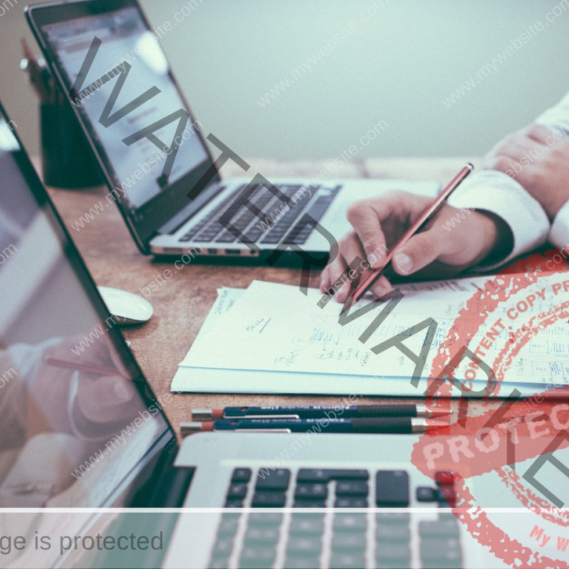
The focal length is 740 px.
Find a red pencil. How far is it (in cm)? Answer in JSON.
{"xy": [413, 229], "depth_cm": 64.2}
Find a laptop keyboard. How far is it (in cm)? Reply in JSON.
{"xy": [272, 214], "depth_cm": 80.8}
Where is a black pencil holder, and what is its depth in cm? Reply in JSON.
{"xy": [65, 149], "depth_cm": 90.7}
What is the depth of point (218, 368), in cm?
54.1
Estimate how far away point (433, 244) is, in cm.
64.2
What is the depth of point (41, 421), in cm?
39.1
